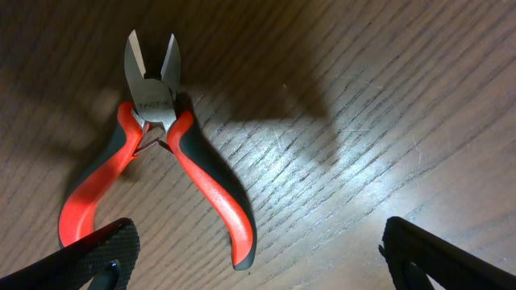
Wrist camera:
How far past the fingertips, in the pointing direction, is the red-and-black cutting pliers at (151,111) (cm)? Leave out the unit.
1.4

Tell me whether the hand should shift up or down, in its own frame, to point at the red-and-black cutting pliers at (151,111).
up

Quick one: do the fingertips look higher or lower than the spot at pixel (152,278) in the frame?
Higher

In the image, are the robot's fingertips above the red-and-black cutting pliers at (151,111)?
Nope

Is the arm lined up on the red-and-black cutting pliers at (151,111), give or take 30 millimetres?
Nope

